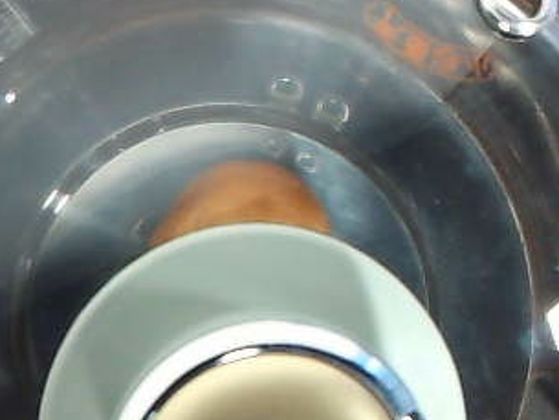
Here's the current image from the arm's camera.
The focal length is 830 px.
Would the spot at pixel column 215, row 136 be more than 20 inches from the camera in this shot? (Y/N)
N
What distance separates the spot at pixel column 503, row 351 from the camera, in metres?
0.268 metres
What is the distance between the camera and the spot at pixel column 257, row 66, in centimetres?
24.8 centimetres
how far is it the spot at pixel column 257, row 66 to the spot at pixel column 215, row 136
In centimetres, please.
2.9 centimetres
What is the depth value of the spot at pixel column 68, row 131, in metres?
0.245 metres
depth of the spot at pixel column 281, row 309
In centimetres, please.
11.7 centimetres
